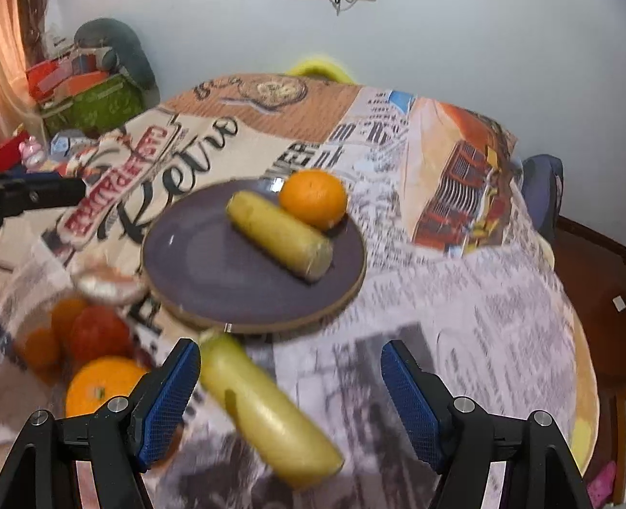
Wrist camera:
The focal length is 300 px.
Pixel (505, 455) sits 2.1 inches from the camera.
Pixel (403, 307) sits 8.8 inches from the camera.
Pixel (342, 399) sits 6.9 inches from the camera.
